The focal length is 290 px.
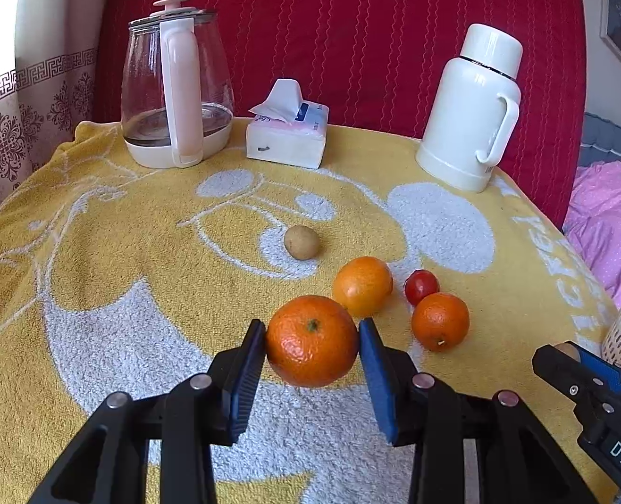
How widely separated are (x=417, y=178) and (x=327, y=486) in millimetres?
365

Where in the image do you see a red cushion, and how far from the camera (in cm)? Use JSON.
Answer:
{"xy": [362, 26], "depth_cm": 59.0}

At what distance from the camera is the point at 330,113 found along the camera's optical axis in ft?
2.31

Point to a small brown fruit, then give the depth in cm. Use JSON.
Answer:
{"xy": [301, 243], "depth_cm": 21.7}

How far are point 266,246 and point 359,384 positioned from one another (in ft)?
0.42

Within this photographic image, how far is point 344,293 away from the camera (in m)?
0.18

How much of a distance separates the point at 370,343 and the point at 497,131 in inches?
13.96

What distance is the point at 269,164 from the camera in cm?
33.5

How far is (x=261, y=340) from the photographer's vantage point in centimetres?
10.8

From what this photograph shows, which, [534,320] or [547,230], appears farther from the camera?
[547,230]

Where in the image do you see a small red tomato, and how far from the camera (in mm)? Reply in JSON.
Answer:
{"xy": [421, 287], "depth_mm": 198}

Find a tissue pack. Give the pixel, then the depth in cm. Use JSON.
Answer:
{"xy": [289, 134], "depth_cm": 31.5}

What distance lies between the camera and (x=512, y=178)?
787mm

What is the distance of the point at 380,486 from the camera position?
113 mm

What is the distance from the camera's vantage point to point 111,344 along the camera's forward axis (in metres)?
0.15

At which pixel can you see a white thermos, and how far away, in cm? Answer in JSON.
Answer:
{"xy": [471, 111], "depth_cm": 30.6}

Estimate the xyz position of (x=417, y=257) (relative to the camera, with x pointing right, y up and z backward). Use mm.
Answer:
(95, -5, -247)

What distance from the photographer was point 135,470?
0.157ft

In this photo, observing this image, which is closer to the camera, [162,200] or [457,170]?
[162,200]

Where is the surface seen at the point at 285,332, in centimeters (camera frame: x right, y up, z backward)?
(-1.0, -3.1, -11.0)

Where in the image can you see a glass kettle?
(173, 92)

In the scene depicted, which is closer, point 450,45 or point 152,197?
point 152,197

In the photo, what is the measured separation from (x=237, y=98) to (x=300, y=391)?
72.6 centimetres
